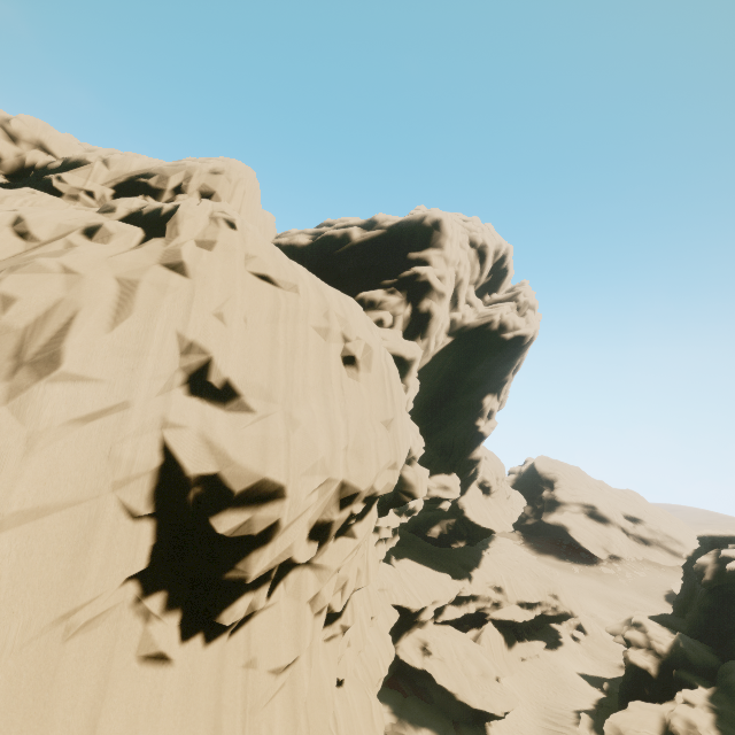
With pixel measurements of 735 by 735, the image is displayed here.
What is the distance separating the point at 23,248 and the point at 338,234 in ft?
75.4

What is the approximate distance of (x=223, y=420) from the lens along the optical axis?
9766 mm

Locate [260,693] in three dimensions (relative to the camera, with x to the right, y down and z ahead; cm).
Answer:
(-267, 809, 913)

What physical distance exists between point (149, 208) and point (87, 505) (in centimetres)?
1177

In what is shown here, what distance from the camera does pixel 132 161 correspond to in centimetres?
2150

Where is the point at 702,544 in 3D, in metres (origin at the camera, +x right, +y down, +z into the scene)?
(38.09, 20.19, 41.81)

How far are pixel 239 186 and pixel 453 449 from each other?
34.6 metres

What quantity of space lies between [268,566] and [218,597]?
4.34 ft

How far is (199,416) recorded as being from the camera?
947cm

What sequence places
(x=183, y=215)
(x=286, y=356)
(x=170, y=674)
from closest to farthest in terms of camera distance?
(x=170, y=674) → (x=286, y=356) → (x=183, y=215)

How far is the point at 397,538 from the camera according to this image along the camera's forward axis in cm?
3444

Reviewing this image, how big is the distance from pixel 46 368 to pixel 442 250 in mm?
29734

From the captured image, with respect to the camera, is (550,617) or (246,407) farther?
(550,617)

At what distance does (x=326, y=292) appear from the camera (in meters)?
15.2

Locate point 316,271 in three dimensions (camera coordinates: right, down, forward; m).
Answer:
(-4.24, -7.96, 30.52)

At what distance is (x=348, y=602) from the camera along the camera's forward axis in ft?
47.3

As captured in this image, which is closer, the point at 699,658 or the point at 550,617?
the point at 699,658

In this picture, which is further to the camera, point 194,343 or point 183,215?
point 183,215

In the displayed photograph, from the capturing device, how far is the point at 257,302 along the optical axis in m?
11.6

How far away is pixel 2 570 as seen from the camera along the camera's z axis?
20.1 feet

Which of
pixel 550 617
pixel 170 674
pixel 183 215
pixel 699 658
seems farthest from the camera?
pixel 550 617

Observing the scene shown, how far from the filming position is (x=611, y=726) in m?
28.0

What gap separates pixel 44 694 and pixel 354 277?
27.4 metres
